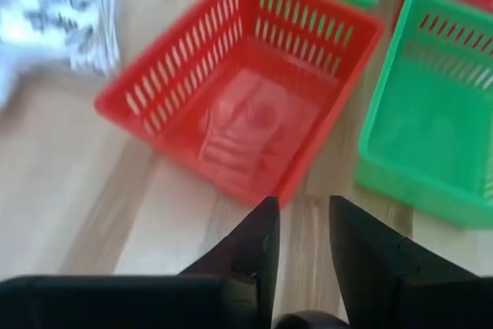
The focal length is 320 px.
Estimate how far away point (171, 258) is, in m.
0.19
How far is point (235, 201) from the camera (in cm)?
20.7
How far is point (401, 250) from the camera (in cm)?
6.8
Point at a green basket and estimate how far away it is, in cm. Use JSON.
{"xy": [461, 146], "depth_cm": 24.4}
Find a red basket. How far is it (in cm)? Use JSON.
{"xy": [230, 96], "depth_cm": 24.2}
